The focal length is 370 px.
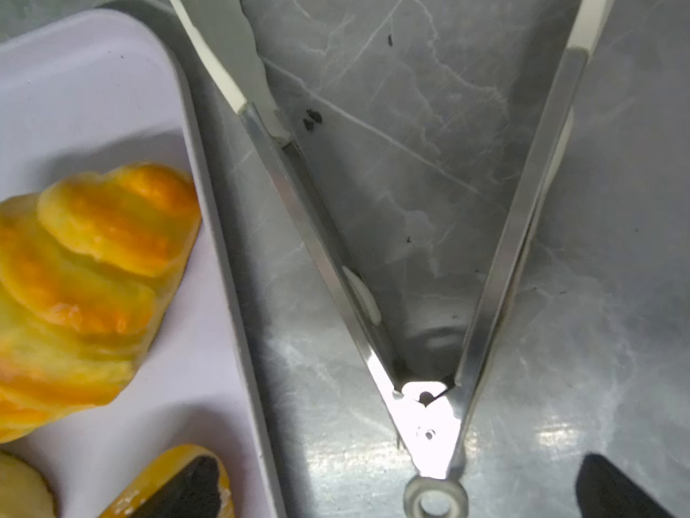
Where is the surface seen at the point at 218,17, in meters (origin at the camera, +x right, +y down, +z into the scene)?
(-0.044, -0.081, 0.141)

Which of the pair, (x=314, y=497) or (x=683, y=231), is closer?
(x=683, y=231)

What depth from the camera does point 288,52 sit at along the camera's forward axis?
0.493 feet

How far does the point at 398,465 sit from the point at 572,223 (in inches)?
4.40

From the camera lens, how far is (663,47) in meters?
0.111

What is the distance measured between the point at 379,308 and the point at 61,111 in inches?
6.28

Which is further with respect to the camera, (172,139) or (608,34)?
(172,139)

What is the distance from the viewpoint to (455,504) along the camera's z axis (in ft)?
0.412

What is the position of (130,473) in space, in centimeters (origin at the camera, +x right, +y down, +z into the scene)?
(-9.6, 9.2, 18.2)

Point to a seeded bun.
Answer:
(223, 514)

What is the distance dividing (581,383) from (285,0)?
0.585 feet

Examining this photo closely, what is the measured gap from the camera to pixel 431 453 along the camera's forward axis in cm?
12.6

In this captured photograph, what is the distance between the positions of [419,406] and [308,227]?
2.74 inches

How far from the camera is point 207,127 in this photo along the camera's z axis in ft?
0.534

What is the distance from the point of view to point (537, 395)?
13.1cm

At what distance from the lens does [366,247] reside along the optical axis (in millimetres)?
146

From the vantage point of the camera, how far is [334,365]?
0.501ft
